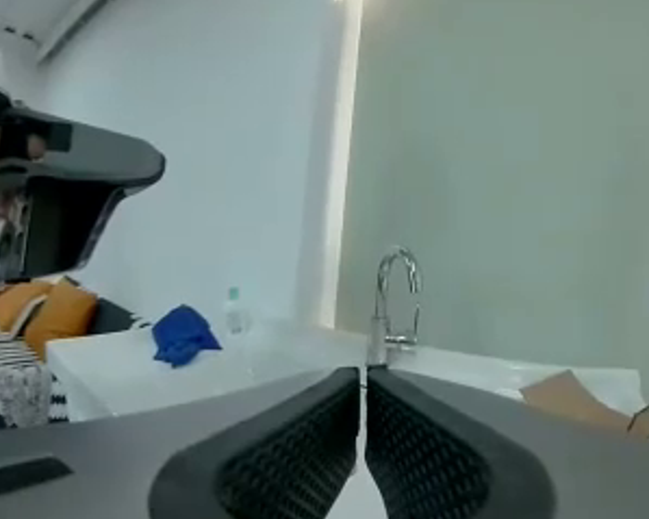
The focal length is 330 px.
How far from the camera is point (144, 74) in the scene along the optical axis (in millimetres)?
1366

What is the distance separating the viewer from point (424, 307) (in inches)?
33.50

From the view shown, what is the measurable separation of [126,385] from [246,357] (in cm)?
27.5

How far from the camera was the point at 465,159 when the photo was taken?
0.772 metres

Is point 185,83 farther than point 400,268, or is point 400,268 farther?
point 185,83

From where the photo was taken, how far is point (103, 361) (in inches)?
22.67

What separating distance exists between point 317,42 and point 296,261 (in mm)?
643

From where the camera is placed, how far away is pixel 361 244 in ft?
3.094

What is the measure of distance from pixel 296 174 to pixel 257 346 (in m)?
0.455

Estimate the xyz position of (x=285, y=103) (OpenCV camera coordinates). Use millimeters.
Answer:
(-124, -454, 883)

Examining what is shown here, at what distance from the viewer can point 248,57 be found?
0.974 m

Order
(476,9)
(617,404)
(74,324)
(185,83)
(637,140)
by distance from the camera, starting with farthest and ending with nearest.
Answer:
(74,324) → (185,83) → (476,9) → (637,140) → (617,404)

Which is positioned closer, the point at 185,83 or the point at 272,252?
the point at 272,252

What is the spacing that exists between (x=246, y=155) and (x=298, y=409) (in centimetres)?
97.3

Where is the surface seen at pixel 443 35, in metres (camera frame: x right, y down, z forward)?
(0.345, -0.658, 0.774)

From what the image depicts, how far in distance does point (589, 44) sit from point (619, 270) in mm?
600

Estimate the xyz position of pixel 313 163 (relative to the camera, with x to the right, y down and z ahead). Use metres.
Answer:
(-0.033, -0.260, 0.865)

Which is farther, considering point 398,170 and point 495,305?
point 398,170

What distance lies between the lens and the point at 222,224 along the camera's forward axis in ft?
3.330

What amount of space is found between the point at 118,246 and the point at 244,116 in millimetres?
912

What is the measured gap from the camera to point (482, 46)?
2.356ft

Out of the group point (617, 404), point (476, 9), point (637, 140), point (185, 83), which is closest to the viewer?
point (617, 404)

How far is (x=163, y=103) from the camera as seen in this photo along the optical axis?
124.0 cm
